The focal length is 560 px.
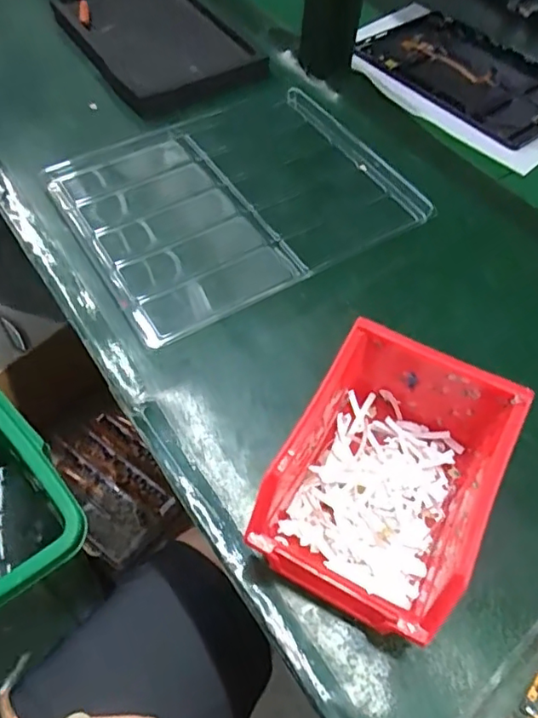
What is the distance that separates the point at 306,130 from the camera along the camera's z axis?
0.566 metres

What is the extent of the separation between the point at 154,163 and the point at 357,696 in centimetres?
44.5

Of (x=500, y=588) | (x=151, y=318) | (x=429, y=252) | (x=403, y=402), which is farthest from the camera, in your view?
(x=429, y=252)

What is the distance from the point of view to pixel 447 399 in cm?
34.1

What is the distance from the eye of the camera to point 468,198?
0.515 m

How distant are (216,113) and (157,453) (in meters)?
0.381

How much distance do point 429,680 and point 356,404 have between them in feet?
0.529

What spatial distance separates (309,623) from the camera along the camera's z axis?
30.8 centimetres

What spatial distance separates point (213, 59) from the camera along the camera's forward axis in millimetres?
684

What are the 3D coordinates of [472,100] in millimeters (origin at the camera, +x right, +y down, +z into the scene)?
(226, -289, 631)

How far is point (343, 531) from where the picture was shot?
12.87 inches

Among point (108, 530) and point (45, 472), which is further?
point (108, 530)

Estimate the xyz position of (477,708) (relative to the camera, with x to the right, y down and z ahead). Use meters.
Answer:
(0.106, 0.177, 0.286)

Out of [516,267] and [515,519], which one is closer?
[515,519]

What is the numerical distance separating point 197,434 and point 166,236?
0.187 metres

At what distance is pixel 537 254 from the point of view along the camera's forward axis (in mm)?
483

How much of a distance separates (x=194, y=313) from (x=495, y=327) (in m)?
0.230

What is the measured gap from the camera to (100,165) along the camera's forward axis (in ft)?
1.694

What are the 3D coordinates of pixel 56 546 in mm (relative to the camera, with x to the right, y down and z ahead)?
(-177, 156, 463)

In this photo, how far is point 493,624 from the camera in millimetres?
311

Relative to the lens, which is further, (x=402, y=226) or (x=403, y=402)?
(x=402, y=226)

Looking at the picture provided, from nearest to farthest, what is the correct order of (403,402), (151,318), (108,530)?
(403,402), (151,318), (108,530)

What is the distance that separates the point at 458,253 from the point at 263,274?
0.544ft
